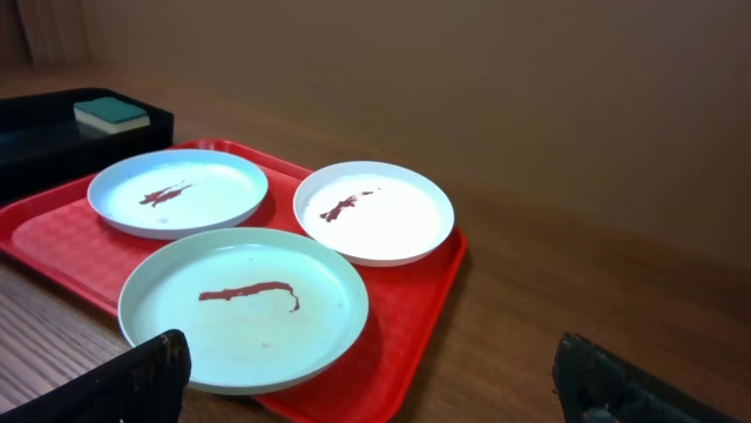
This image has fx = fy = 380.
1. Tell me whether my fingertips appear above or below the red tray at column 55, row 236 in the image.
below
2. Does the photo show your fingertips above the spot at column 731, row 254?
no
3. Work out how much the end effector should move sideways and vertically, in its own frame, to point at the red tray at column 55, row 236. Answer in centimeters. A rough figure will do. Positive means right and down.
(-30, 10)
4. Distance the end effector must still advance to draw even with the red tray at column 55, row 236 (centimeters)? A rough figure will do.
24
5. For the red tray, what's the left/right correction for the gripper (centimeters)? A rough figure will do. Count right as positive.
-30
